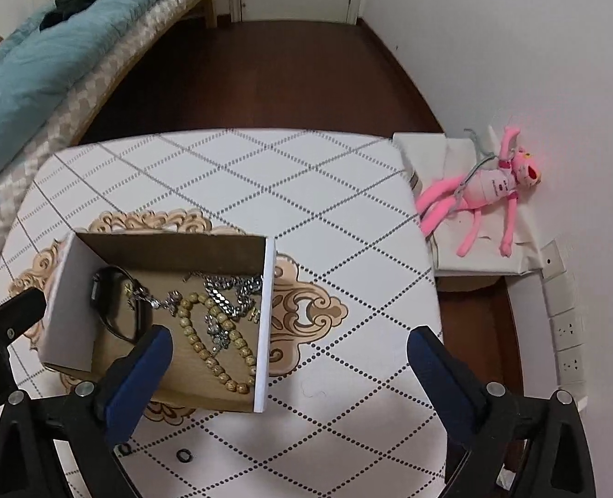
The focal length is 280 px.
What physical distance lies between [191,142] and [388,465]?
1.376ft

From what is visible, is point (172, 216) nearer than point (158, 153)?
Yes

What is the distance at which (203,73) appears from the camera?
116.6cm

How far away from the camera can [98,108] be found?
478 millimetres

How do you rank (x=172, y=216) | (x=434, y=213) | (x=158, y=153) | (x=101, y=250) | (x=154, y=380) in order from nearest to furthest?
1. (x=154, y=380)
2. (x=101, y=250)
3. (x=172, y=216)
4. (x=158, y=153)
5. (x=434, y=213)

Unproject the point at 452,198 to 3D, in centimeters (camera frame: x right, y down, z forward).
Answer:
(35.7, -12.0, 62.0)

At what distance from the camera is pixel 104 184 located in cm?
29.0

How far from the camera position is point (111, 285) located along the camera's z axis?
0.225 meters

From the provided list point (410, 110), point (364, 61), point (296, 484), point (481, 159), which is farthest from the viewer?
point (364, 61)

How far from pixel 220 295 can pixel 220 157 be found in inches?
6.83

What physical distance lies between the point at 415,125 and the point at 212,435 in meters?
1.277

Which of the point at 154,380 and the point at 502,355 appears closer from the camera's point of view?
the point at 154,380

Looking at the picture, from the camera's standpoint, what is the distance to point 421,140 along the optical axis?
2.331 feet

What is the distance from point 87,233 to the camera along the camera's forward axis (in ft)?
0.610

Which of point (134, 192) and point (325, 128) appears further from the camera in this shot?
point (325, 128)

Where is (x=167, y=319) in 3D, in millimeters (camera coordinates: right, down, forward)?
(-124, 64, 227)

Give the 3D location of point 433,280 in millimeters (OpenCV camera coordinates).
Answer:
(131, 32, 272)

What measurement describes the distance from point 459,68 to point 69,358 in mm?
1203

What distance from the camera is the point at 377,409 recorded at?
0.211m

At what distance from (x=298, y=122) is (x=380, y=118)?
1.164ft

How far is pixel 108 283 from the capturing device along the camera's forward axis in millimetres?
218

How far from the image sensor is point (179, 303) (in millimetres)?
236

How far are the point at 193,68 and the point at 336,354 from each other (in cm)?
154.9
